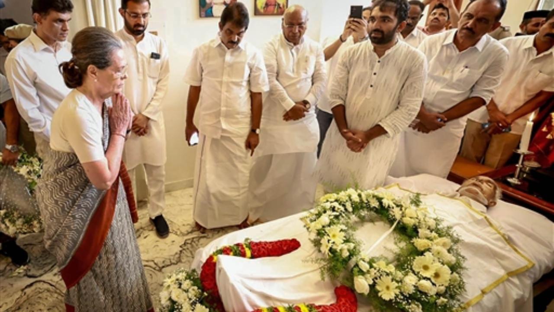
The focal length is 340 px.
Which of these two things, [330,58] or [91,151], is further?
[330,58]

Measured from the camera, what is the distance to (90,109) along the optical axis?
4.43 feet

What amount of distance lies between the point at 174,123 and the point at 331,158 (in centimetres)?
152

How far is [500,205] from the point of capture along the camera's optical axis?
2.29 metres

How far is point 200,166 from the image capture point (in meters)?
2.63

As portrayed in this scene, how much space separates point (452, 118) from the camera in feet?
8.20

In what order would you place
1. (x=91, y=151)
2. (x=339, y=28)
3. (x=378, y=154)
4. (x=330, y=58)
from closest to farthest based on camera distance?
(x=91, y=151)
(x=378, y=154)
(x=330, y=58)
(x=339, y=28)

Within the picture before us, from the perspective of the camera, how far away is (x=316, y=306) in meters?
1.28

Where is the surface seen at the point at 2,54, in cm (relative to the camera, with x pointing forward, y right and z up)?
(231, -184, 68)

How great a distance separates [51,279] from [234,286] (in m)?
1.68

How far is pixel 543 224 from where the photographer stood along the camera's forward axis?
212cm

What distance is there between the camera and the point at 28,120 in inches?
80.2

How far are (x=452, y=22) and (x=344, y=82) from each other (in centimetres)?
195

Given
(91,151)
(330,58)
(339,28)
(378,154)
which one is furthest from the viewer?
(339,28)

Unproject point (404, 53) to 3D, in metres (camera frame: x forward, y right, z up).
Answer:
(2.10, 0.78, 0.63)

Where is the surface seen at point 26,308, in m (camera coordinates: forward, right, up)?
(1.99, -1.45, -0.88)

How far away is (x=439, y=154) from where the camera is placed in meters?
2.68

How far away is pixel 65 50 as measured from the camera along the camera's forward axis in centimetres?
222

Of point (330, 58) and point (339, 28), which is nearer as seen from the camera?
point (330, 58)

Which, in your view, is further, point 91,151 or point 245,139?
point 245,139

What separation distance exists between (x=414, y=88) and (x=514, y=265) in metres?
1.10

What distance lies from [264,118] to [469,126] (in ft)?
6.57

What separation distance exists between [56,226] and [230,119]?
1283 millimetres
